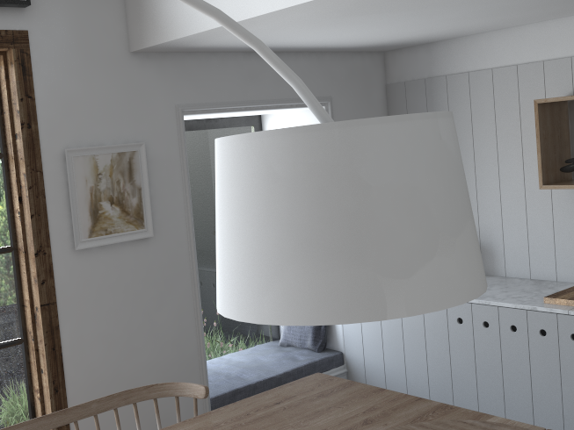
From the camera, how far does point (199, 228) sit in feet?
15.7

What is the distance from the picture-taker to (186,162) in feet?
13.1

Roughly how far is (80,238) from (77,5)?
1.09 metres

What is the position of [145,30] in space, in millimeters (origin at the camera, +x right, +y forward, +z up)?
(-670, 3606, 874)

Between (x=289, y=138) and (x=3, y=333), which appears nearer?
(x=289, y=138)

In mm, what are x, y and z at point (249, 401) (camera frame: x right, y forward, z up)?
(-133, 2761, -660)

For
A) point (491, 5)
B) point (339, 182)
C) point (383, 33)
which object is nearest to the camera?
point (339, 182)

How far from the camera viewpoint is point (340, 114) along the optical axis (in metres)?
4.76

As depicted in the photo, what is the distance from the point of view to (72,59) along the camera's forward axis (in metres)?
3.52

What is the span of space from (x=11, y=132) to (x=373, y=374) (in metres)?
2.52

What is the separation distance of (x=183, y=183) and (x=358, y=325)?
1.46 m

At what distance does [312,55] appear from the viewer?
181 inches

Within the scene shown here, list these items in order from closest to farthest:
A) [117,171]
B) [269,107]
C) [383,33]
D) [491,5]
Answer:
1. [491,5]
2. [117,171]
3. [383,33]
4. [269,107]

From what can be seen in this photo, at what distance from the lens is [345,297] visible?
1.12 m

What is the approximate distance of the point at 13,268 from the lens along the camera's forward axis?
3.50 metres

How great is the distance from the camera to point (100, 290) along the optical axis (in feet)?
12.0

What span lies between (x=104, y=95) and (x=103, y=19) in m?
0.36

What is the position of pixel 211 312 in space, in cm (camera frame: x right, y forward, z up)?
(-47, 486, -61)

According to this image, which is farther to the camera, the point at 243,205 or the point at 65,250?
the point at 65,250

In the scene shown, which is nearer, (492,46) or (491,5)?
(491,5)

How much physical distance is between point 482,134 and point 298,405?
245cm

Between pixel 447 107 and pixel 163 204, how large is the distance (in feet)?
6.17

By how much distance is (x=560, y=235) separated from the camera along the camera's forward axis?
14.2 feet
